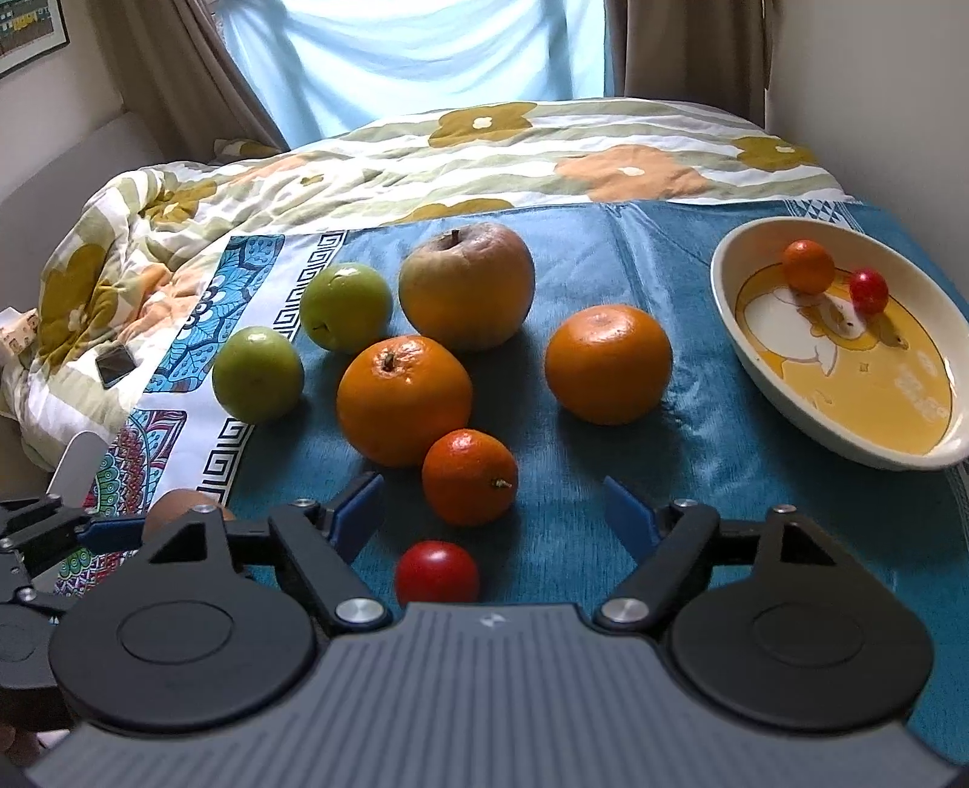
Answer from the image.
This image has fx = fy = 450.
The horizontal direction the red tomato near (432, 570) must move in the image to reach the blue cloth near (714, 444) is right.
Moving the blue cloth near (714, 444) over to the small orange fruit near (469, 474) requires a horizontal shift in the frame to the left.
From the camera's view, relative to the blue cloth near (714, 444), the bowl near (869, 362) is on the right.
